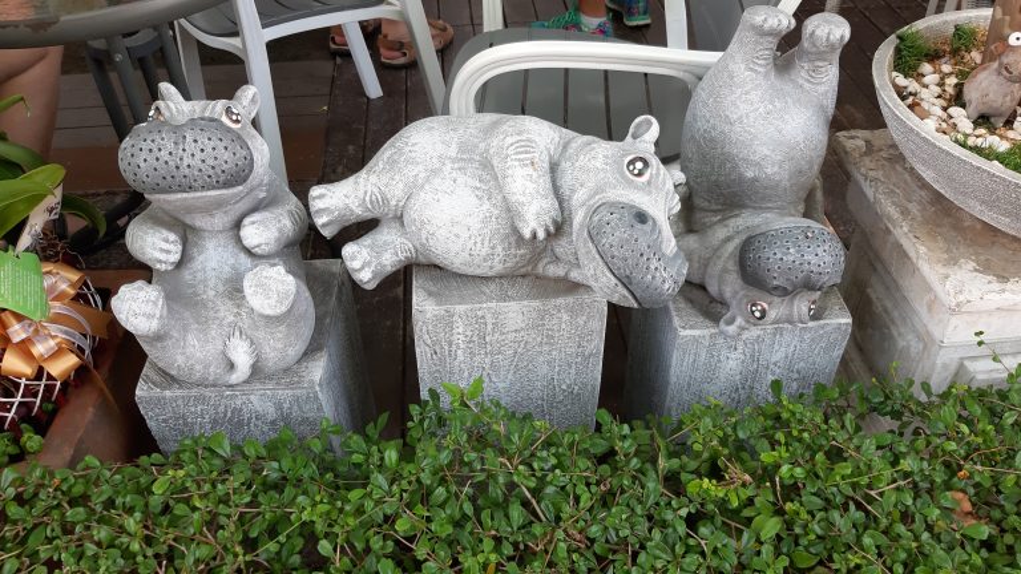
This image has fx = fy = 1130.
- Say the depth of the plant pot at <95, 403>.
- It's roughly 1.49m from the lens.
- Depth of the gray concrete pedestal block at <274, 392> from the viewer?
- Depth: 1.38m.
- Could you tell me whether the gray concrete pedestal block at <274, 392> would fit into a gap 0.2m wide? Answer yes or no.
- no
- Compute the depth of the flip flop sandal at <408, 47> in camera coordinates.
- Close to 2.90m.
